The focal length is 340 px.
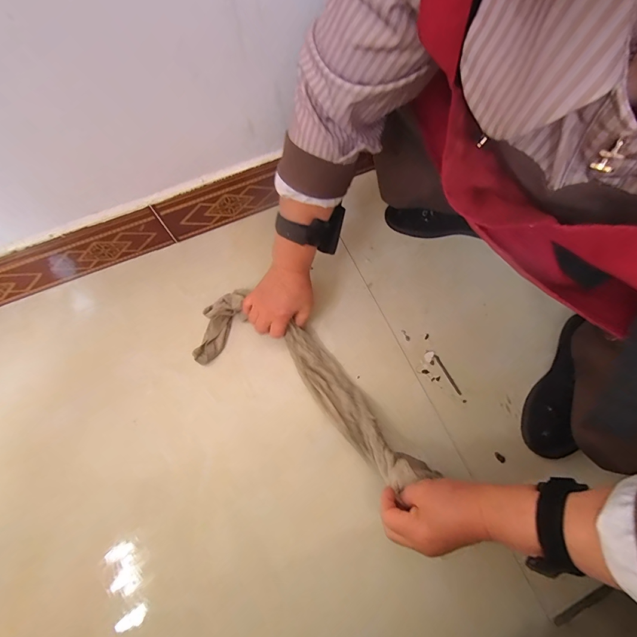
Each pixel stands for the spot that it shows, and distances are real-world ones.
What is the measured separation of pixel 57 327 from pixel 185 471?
1.114ft

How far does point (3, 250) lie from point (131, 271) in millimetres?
171

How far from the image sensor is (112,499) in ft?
1.586

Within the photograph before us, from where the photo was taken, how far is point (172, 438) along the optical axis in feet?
1.651

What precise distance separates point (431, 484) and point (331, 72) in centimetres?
39.0

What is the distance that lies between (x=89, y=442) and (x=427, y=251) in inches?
24.37

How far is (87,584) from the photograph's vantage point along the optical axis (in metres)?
0.444

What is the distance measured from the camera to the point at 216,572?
0.458m

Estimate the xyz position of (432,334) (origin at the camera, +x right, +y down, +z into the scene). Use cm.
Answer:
(18.2, 2.6, 54.9)

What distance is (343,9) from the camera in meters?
0.246

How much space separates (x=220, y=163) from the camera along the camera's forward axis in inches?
20.77

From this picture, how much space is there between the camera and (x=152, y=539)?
458mm

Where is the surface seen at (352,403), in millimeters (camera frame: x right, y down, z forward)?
(49, 122, 493)

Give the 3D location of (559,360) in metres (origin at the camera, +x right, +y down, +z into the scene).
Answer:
(0.355, 0.061, 0.505)

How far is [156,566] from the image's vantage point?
0.445 m

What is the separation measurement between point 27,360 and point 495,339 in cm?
76.1

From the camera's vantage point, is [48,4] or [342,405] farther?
[342,405]

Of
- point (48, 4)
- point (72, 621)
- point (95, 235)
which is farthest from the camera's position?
point (95, 235)

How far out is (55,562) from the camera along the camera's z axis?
1.498 ft

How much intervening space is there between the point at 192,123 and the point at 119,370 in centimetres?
38.4

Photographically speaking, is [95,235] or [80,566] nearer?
[80,566]

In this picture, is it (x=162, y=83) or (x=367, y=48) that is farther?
(x=162, y=83)

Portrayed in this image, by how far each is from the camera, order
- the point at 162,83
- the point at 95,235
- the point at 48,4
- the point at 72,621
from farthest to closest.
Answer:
the point at 95,235 > the point at 72,621 > the point at 162,83 > the point at 48,4
